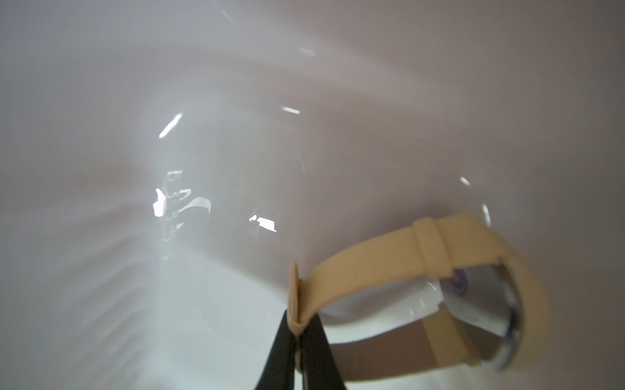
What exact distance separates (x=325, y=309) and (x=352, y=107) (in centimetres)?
8.2

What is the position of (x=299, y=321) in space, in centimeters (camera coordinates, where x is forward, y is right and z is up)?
(7.4, -0.1, -4.0)

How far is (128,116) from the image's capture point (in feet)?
0.217

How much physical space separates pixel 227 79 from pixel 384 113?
45mm

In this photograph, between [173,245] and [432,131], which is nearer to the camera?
[432,131]

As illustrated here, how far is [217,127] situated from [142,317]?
0.358 ft

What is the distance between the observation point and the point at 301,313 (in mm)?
75

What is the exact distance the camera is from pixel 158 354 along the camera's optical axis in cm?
12.7

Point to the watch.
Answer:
[389, 253]

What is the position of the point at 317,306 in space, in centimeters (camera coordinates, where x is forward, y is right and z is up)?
(7.3, 0.5, -3.5)

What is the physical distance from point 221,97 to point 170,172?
0.104 ft

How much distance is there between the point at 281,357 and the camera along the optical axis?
6.4 centimetres

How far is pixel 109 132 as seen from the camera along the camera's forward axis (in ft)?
0.225

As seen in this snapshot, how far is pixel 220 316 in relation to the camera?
0.364ft

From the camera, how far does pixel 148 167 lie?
75mm

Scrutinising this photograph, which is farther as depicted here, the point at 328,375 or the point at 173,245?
the point at 173,245

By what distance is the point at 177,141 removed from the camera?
2.79 inches

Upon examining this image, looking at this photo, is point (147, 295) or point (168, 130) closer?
point (168, 130)
